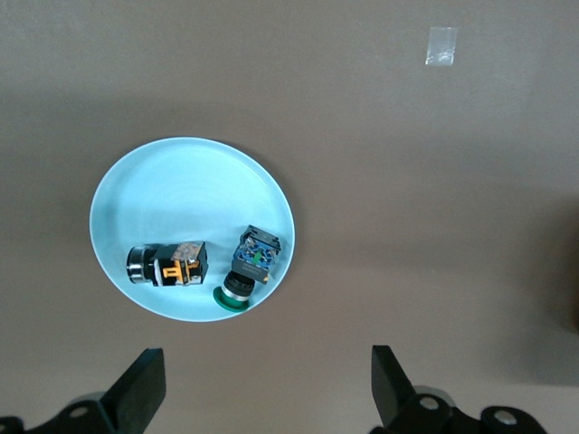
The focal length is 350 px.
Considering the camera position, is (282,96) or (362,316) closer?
(282,96)

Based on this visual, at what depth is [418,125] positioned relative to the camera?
1.044ft

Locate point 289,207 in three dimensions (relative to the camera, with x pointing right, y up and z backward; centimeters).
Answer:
(-0.2, 1.3, -33.9)

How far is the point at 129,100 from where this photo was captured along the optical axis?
0.966ft

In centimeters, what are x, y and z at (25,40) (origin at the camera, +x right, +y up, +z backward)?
(-20.9, 14.2, -27.3)

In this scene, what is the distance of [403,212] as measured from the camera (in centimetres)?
34.9

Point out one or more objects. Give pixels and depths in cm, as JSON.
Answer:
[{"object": "orange switch", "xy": [172, 265], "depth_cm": 31.4}]

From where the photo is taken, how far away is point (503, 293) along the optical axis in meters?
0.393

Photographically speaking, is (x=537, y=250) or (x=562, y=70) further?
(x=537, y=250)

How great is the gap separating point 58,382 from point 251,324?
0.234m

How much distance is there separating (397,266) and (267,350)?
0.573ft

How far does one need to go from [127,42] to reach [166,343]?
0.982 ft

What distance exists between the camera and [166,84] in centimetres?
29.2

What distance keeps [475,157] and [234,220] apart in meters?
0.238

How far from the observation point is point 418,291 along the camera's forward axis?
1.262 feet

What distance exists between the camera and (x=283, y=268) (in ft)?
1.120

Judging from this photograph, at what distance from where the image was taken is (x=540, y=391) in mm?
454

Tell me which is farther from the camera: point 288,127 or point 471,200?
point 471,200
